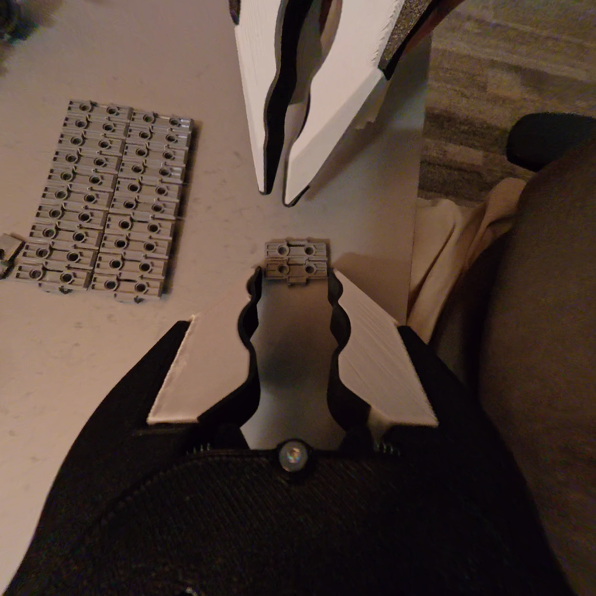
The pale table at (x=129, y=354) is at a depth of 14.0 centimeters.
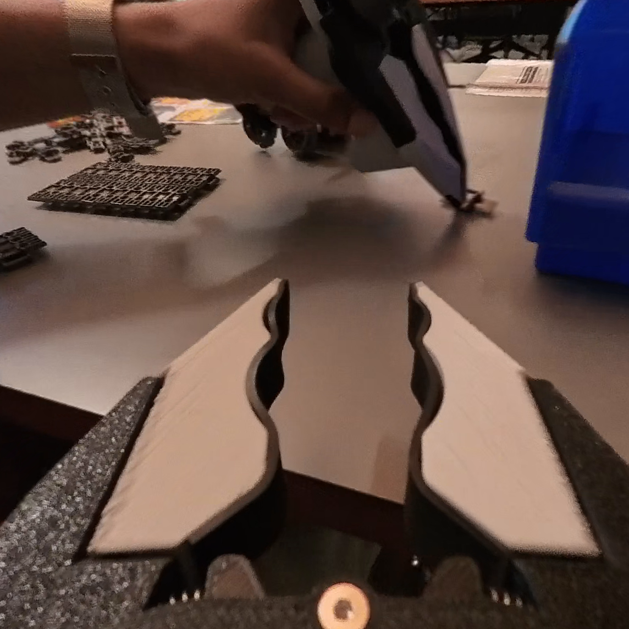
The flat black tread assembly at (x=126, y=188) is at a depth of 35.1 centimeters.
